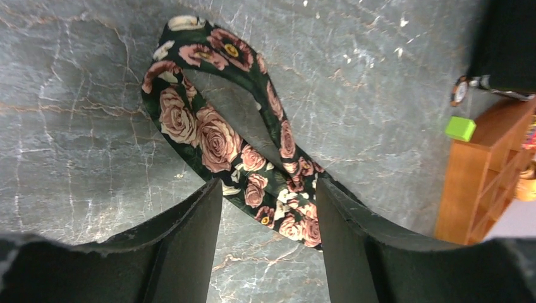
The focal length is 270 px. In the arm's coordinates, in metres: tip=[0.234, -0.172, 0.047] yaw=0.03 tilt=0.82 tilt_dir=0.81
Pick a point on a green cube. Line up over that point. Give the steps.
Green cube: pixel (460, 127)
Where the gripper would land: (237, 167)
Error right in the picture ≈ 0.328 m
Error up in the picture ≈ -0.024 m, after correcting for the viewing angle (in raw pixels, the point is above the landing spot)
Picture right, in the arm's axes = (cos(yaw), sin(yaw)) = (cos(0.03), sin(0.03)) = (1.000, 0.030)
Picture up, in the arm's axes = (-sin(yaw), cos(yaw)) = (-0.030, 1.000)
Move = error right × picture right + error up × picture up = 0.328 × (1.000, 0.030) + (-0.024) × (-0.030, 1.000) = (0.329, -0.014) m
Goal = tip + move = (0.234, -0.172) + (0.329, -0.014) = (0.563, -0.186) m
Length of the move = √(0.329² + (-0.014)²) = 0.329 m
Already lined up (within 0.02 m)? 0.329 ≥ 0.02, so no
